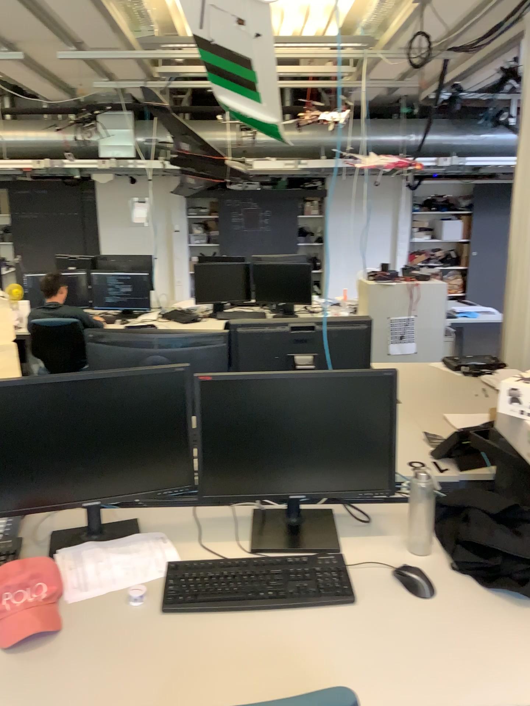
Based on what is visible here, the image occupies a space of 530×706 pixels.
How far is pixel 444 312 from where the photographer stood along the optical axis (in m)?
4.67

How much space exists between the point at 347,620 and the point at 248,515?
20.3 inches

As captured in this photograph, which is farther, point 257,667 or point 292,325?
point 292,325

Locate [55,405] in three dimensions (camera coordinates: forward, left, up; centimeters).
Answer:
(149, 53, -15)

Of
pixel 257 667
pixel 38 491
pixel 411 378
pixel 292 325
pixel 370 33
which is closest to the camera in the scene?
pixel 257 667

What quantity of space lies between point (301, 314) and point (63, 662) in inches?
58.4

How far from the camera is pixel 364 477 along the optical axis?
163 centimetres

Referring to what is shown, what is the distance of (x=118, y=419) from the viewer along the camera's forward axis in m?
1.54

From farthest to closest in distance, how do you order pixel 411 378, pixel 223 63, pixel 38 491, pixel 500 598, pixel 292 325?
pixel 411 378
pixel 292 325
pixel 223 63
pixel 38 491
pixel 500 598

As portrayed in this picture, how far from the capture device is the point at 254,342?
7.27 feet

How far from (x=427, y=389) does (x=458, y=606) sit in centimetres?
175

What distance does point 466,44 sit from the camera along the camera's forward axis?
4.12 m

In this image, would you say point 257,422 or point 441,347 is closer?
point 257,422

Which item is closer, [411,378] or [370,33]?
[411,378]

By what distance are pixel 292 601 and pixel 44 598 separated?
563mm

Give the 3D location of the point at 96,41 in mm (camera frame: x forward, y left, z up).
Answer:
(4090, 1165, 2118)

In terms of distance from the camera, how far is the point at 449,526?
1.56 m

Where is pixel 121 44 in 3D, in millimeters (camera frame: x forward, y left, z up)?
(4125, 1000, 2116)

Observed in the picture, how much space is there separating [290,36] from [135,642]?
13.3ft

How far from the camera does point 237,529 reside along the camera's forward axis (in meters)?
1.70

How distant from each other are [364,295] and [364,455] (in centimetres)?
311

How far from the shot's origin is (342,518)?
5.77 ft

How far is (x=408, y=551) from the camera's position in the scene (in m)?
1.58
